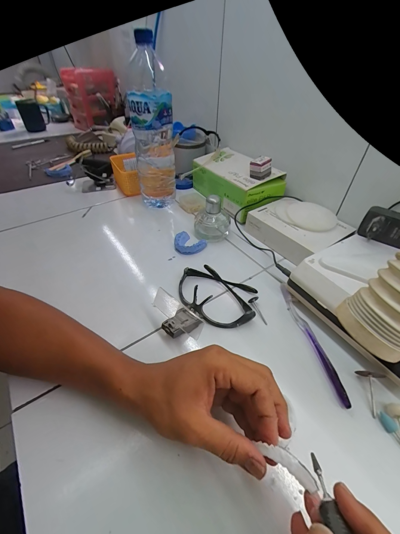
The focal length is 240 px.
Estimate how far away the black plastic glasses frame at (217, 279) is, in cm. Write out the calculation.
Opposite edges: (180, 280), (254, 317)
Actual size ~ 13.0 cm
Apparent size = sqrt((254 - 180)**2 + (317 - 280)**2) = 83 px
Depth = focal length * actual size / apparent size = 240 * 13.0 / 83 = 37.6 cm
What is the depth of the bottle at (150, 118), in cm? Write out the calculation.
Opposite edges: (141, 28), (161, 207)
Actual size ~ 38.7 cm
Apparent size = sqrt((161 - 141)**2 + (207 - 28)**2) = 180 px
Depth = focal length * actual size / apparent size = 240 * 38.7 / 180 = 51.6 cm
